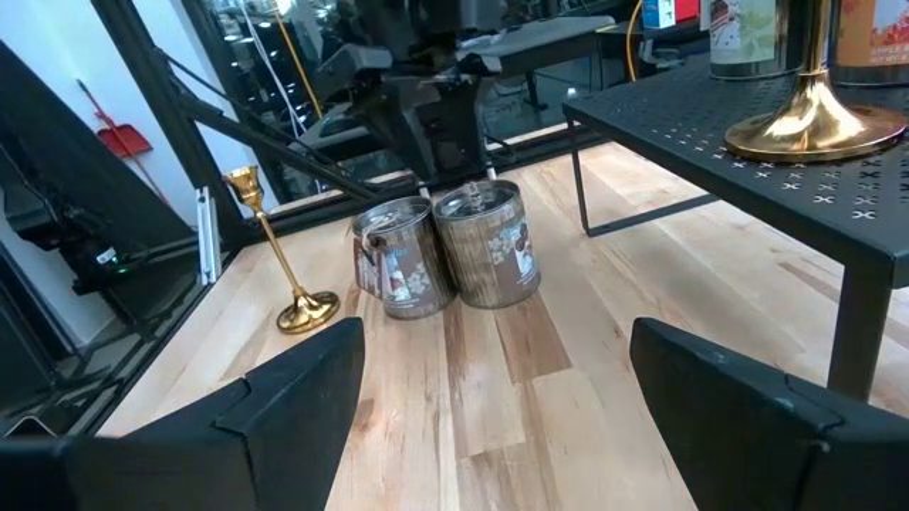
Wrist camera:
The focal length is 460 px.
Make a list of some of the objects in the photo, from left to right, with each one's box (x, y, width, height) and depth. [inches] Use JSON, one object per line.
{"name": "red dustpan", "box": [77, 79, 75, 79], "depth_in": 129.4}
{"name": "gold candlestick", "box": [224, 166, 115, 168], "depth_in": 18.3}
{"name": "metal tin can", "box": [354, 197, 102, 122], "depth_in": 15.9}
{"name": "metal tin can", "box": [433, 180, 108, 128], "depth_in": 14.4}
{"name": "metal tin can", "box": [710, 0, 101, 79], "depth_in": 12.4}
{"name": "gold candlestick", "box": [726, 0, 180, 162], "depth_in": 7.7}

